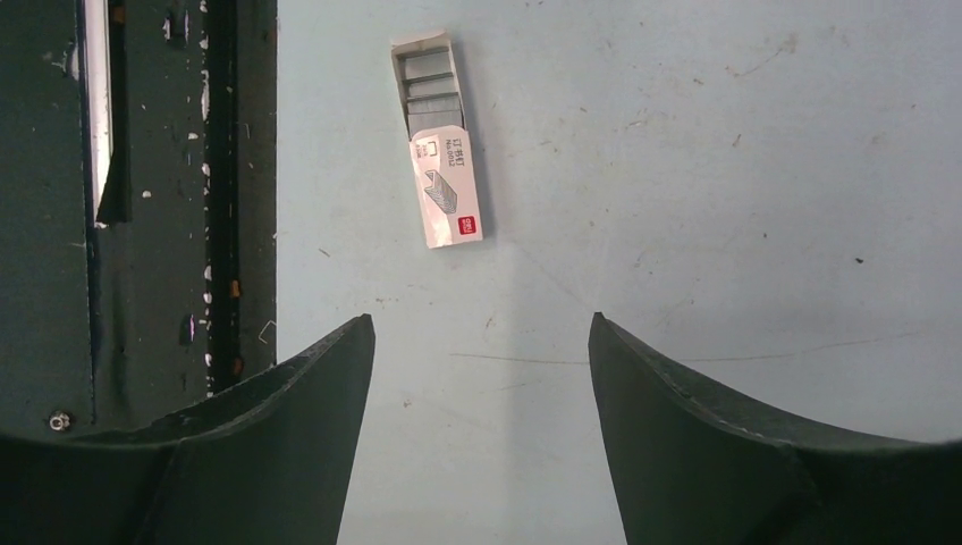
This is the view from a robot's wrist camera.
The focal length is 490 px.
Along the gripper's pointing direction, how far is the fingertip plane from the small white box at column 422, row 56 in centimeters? about 16.0 centimeters
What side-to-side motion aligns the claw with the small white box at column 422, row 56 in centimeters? 3.0 centimeters to the left
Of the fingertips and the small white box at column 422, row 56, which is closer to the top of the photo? the small white box at column 422, row 56
